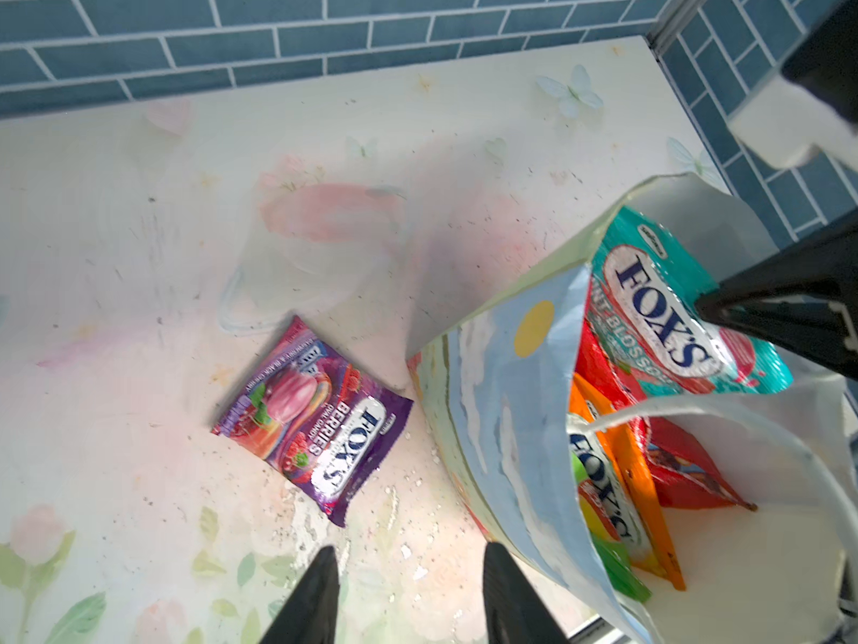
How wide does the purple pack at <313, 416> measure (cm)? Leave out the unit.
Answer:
15.4
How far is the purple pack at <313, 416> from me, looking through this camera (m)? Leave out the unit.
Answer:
0.355
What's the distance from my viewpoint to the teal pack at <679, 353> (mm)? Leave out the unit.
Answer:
232
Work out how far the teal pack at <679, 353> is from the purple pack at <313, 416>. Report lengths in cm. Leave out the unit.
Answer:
30.0
